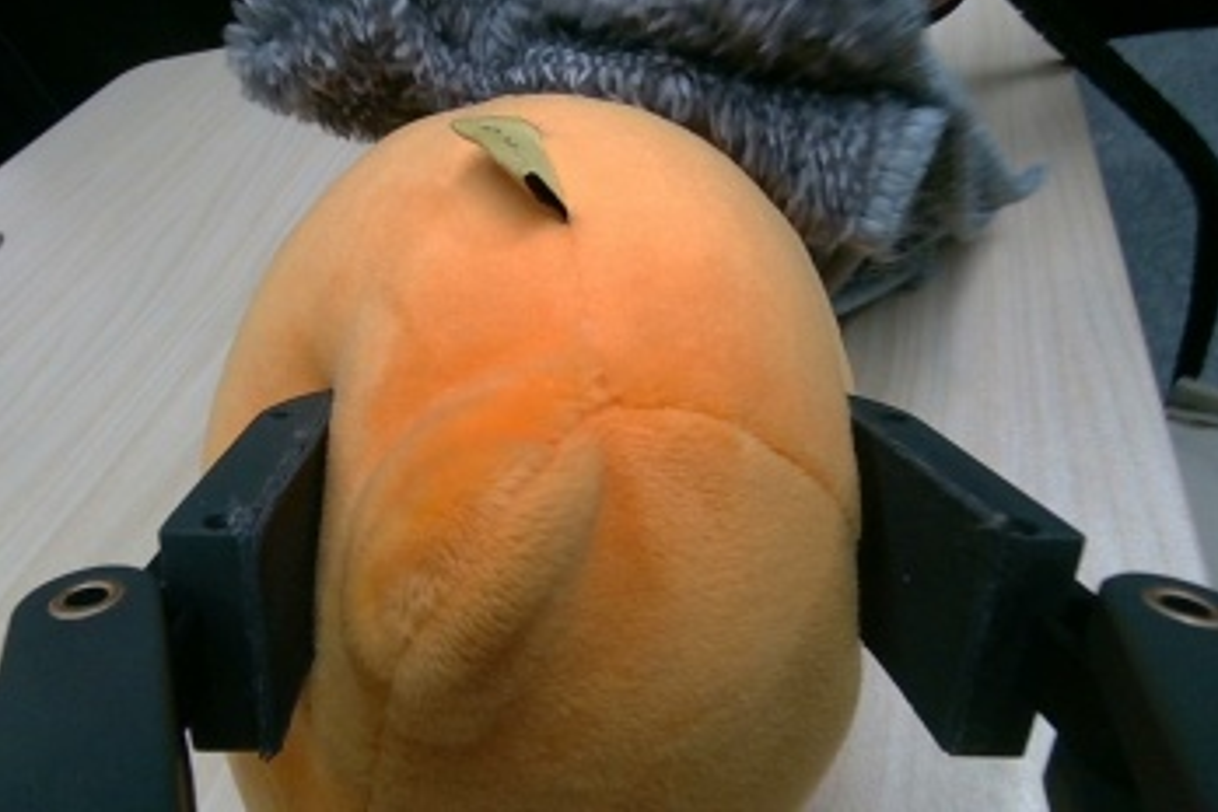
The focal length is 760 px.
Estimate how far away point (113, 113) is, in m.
0.524
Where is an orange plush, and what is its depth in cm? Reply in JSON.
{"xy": [589, 645], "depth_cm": 6.9}
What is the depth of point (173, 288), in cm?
32.8
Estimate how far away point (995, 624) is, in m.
0.068
